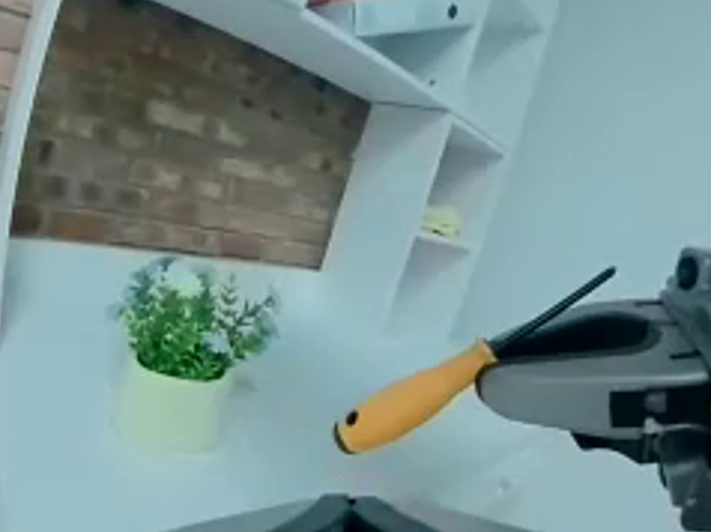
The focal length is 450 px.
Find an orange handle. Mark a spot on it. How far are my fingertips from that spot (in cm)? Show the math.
Where the fingertips would meet: at (375, 485), depth ~ 11.0 cm
Orange handle: at (392, 413), depth ~ 21.7 cm
Ahead = object depth - fingertip depth = 21.7 - 11.0 = 10.7 cm
Right of the fingertips ~ 1.6 cm
Down from the fingertips ~ 1.4 cm
Straight-line distance = sqrt(ahead**2 + right**2 + down**2) = sqrt(10.7**2 + 1.6**2 + 1.4**2) = 10.9 cm
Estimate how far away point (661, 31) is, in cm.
102.7
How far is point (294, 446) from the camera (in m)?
0.508
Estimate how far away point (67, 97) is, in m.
0.665
